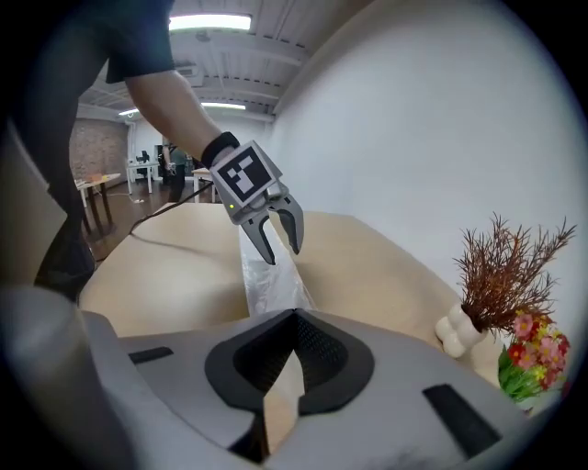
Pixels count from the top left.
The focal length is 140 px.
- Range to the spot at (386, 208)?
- 652 mm
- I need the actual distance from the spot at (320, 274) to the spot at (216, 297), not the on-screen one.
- 212 mm
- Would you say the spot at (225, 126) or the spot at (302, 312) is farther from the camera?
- the spot at (225, 126)
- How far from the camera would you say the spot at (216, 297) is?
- 194 mm
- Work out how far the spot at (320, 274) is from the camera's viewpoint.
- 301 mm
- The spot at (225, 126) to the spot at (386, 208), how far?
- 5502 mm
